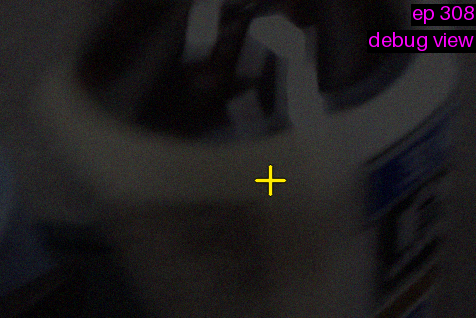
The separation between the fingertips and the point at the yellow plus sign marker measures 6.4 centimetres.
